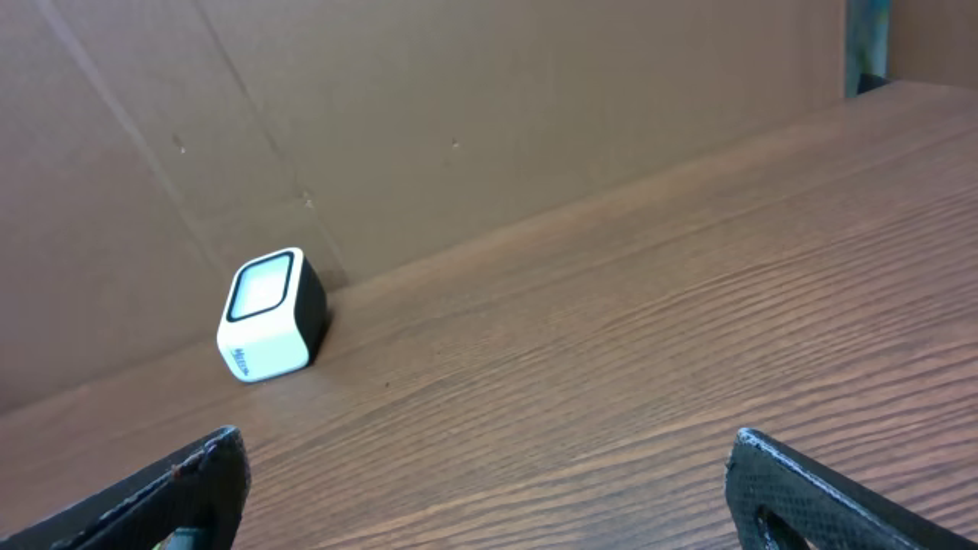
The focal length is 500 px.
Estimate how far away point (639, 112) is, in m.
0.59
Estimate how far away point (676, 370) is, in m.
0.34
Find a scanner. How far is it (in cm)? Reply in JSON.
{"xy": [271, 318], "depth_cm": 49.3}
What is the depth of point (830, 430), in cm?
26.5
